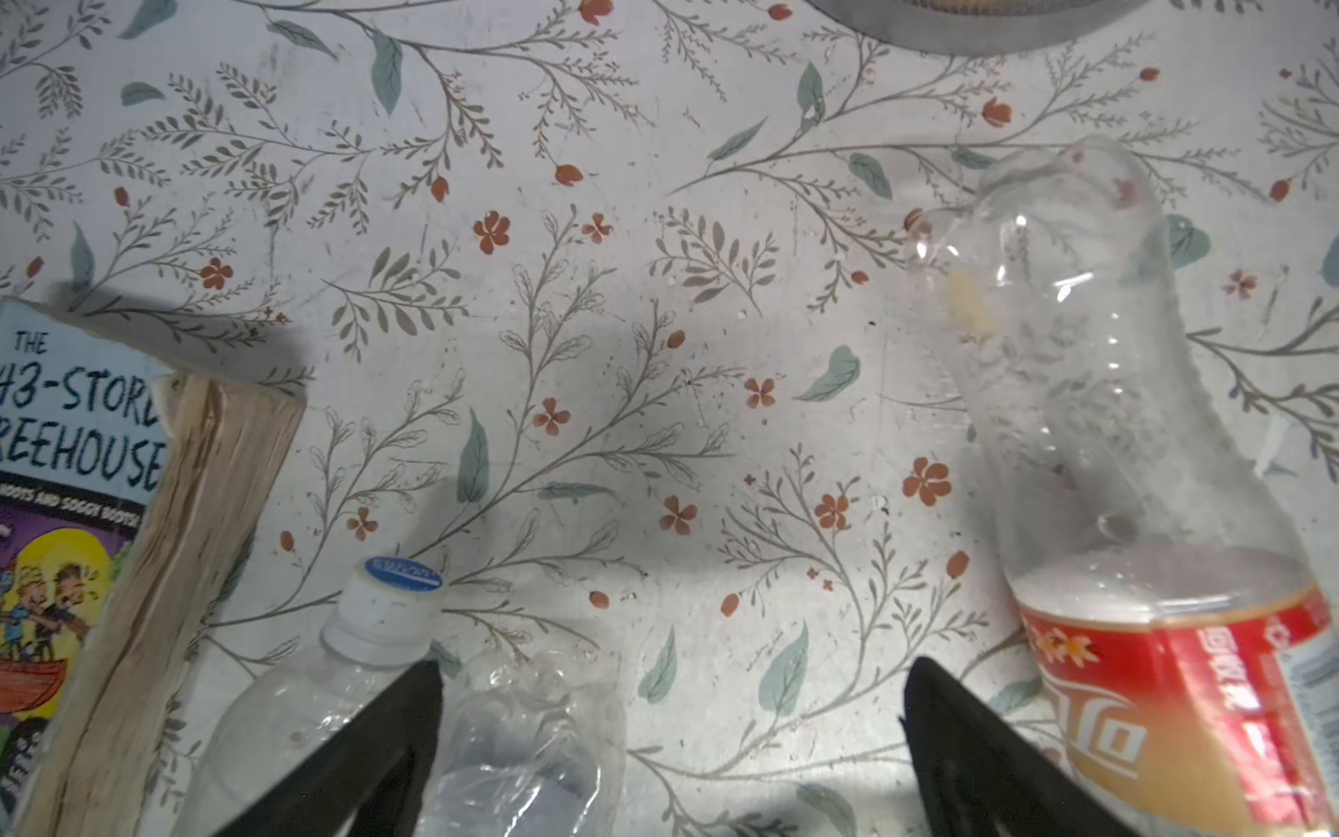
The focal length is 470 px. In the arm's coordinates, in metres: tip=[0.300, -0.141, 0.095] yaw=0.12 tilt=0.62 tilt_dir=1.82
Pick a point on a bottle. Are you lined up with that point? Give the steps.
Bottle: at (1174, 612)
Where the gripper would land, going straight down: (685, 599)
Error right in the picture ≈ 0.123 m
Error up in the picture ≈ 0.010 m (as if seen from straight overhead; perspective puts the point's pixel below the landing spot)
Picture right, in the arm's axes = (cos(yaw), sin(yaw)) = (cos(0.12), sin(0.12)) = (0.993, 0.120)
Picture up, in the arm's axes = (-sin(yaw), cos(yaw)) = (-0.120, 0.993)
Move = error right · picture right + error up · picture up = 0.123 · (0.993, 0.120) + 0.010 · (-0.120, 0.993) = (0.121, 0.025) m
Target = tip + move = (0.300, -0.141) + (0.121, 0.025) = (0.421, -0.116) m
Distance to move = √(0.121² + 0.025²) = 0.124 m
Lined up (within 0.02 m)? 0.124 ≥ 0.02, so no
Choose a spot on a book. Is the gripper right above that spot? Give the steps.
Book: at (141, 448)
Where the gripper would land, going straight down: (685, 599)
Error right in the picture ≈ -0.192 m
Error up in the picture ≈ 0.052 m
Picture right, in the arm's axes = (cos(yaw), sin(yaw)) = (cos(0.12), sin(0.12)) = (0.993, 0.120)
Picture up, in the arm's axes = (-sin(yaw), cos(yaw)) = (-0.120, 0.993)
Move = error right · picture right + error up · picture up = -0.192 · (0.993, 0.120) + 0.052 · (-0.120, 0.993) = (-0.197, 0.029) m
Target = tip + move = (0.300, -0.141) + (-0.197, 0.029) = (0.103, -0.112) m
Distance to move = √((-0.197)² + 0.029²) = 0.199 m
Lined up (within 0.02 m)? 0.199 ≥ 0.02, so no
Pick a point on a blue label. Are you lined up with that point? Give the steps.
Blue label: at (402, 573)
Where the gripper would land, going straight down: (685, 599)
Error right in the picture ≈ -0.091 m
Error up in the picture ≈ 0.013 m
Picture right, in the arm's axes = (cos(yaw), sin(yaw)) = (cos(0.12), sin(0.12)) = (0.993, 0.120)
Picture up, in the arm's axes = (-sin(yaw), cos(yaw)) = (-0.120, 0.993)
Move = error right · picture right + error up · picture up = -0.091 · (0.993, 0.120) + 0.013 · (-0.120, 0.993) = (-0.092, 0.002) m
Target = tip + move = (0.300, -0.141) + (-0.092, 0.002) = (0.208, -0.139) m
Distance to move = √((-0.092)² + 0.002²) = 0.092 m
Lined up (within 0.02 m)? 0.092 ≥ 0.02, so no
